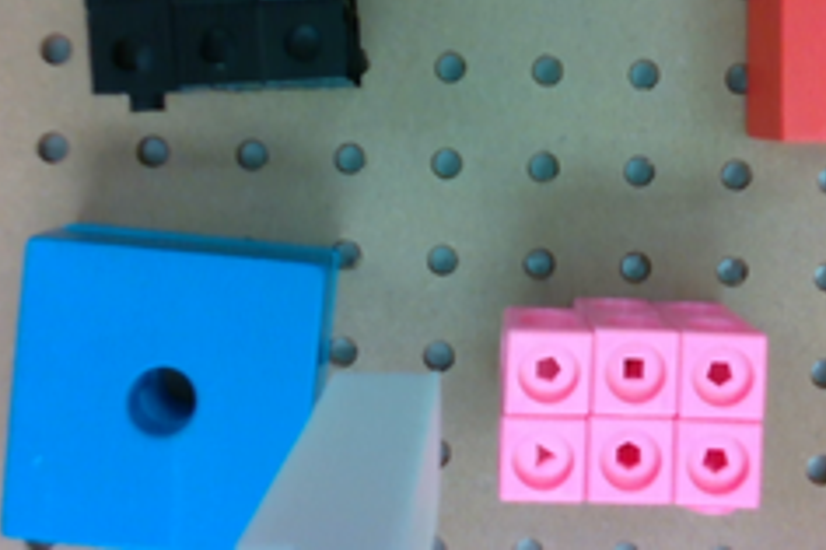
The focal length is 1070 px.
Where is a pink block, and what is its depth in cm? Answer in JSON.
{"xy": [544, 453], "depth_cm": 24.5}
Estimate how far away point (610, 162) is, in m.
0.281
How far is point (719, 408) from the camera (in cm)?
24.2
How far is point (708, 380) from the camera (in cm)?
25.0
